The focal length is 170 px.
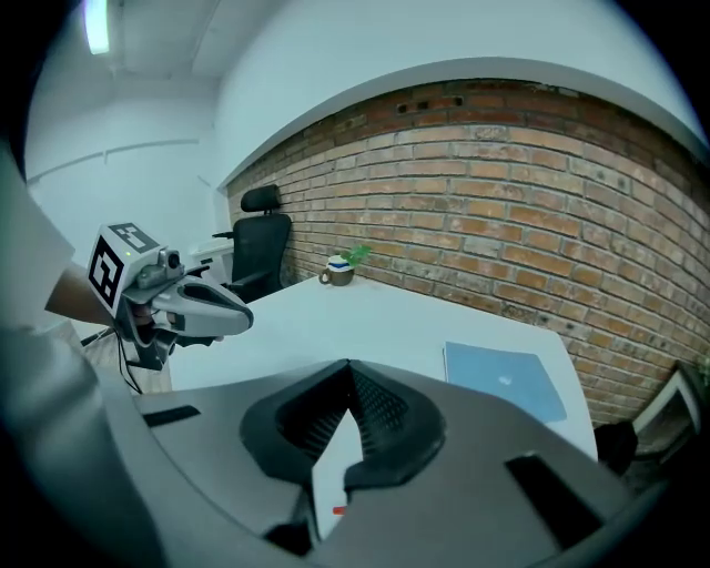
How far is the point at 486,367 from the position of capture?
0.747 feet

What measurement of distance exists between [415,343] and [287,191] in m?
1.081

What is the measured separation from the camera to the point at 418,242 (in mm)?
569

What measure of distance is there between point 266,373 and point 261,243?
988 millimetres

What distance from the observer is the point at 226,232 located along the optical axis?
1700 millimetres

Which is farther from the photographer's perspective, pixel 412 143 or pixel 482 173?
pixel 412 143

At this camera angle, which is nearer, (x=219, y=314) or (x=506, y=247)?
(x=219, y=314)

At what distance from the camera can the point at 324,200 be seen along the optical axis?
0.789 meters

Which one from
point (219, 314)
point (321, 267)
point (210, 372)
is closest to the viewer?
point (219, 314)

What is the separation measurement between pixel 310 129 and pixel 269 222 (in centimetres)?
62.2

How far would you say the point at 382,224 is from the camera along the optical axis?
640 mm

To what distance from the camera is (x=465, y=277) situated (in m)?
0.498

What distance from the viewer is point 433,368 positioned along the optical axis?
0.821 ft

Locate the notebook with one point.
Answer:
[504, 383]

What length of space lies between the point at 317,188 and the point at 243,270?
2.475ft

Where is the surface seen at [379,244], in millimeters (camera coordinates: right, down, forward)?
(111, -142, 670)

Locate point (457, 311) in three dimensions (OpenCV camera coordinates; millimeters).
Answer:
(286, 87, 411)

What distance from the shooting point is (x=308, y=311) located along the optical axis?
424 mm
